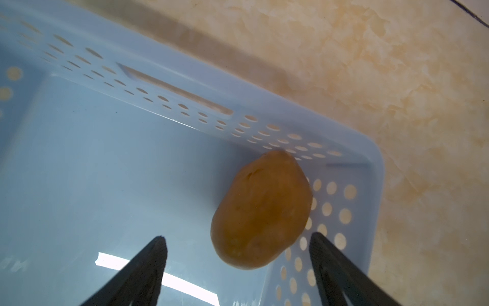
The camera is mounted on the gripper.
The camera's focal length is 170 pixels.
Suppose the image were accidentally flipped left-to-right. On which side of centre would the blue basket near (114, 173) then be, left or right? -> right
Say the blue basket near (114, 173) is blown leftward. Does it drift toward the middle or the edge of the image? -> the edge
